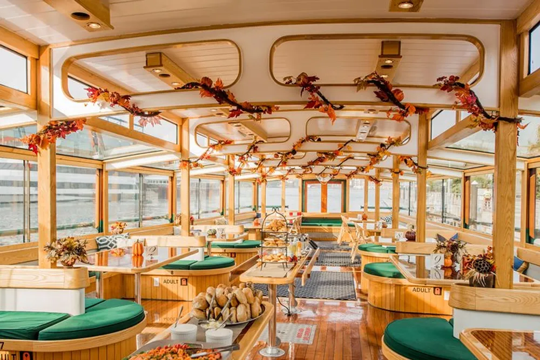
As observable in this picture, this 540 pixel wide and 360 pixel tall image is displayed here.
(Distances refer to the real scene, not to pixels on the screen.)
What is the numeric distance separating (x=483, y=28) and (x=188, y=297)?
573 centimetres

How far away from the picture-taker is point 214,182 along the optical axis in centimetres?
1355

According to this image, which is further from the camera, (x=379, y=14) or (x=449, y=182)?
(x=449, y=182)

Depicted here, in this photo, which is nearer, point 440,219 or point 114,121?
point 114,121

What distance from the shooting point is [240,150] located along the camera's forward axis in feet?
25.1

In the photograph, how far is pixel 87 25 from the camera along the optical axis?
9.06 ft

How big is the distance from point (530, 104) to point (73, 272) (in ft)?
13.6

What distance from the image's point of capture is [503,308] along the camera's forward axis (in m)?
3.04

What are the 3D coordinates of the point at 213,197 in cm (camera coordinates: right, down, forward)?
(-186, 58, 1343)

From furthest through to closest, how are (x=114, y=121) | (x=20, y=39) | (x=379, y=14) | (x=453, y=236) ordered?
1. (x=453, y=236)
2. (x=114, y=121)
3. (x=20, y=39)
4. (x=379, y=14)

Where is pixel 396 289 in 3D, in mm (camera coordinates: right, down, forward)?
(1918, 1667, 6270)

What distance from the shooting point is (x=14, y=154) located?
5637 mm

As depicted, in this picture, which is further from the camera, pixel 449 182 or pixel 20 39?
pixel 449 182

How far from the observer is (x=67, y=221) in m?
6.98

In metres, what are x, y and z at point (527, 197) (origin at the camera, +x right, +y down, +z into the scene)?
(4.07, 0.27, 6.50)

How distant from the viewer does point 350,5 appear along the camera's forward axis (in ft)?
9.42

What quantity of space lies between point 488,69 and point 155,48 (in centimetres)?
260

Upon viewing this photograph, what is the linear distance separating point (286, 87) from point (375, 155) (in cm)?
505

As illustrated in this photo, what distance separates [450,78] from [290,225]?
956 centimetres

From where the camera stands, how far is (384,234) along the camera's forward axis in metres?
8.94

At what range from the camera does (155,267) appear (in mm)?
5020

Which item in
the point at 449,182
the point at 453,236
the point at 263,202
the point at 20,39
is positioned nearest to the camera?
the point at 20,39

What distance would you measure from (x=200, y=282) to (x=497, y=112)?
5254 mm
